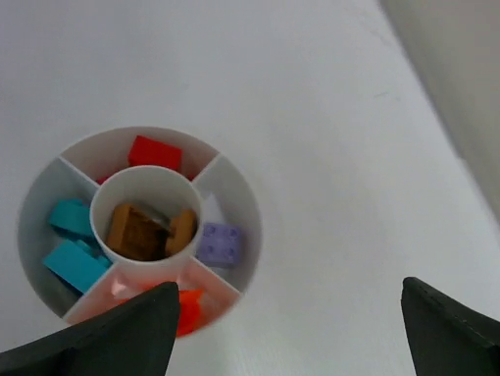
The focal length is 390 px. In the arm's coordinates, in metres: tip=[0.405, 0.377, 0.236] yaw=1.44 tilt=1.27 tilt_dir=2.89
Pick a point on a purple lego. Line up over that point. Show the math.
Purple lego: pixel (220, 244)
Spot straight below the gripper: (214, 343)
Error right in the picture ≈ -0.011 m
Error up in the picture ≈ 0.060 m
Picture right, in the arm's axes = (cos(yaw), sin(yaw)) = (cos(1.44), sin(1.44)) = (0.130, 0.991)
Picture up, in the arm's axes = (-sin(yaw), cos(yaw)) = (-0.991, 0.130)
Move = error right × picture right + error up × picture up = -0.011 × (0.130, 0.991) + 0.060 × (-0.991, 0.130) = (-0.061, -0.003) m
Goal = tip + move = (0.405, 0.377) + (-0.061, -0.003) = (0.344, 0.374) m
Distance to move = √((-0.061)² + (-0.003)²) = 0.061 m
Lined up already (within 0.02 m)? 0.061 ≥ 0.02, so no
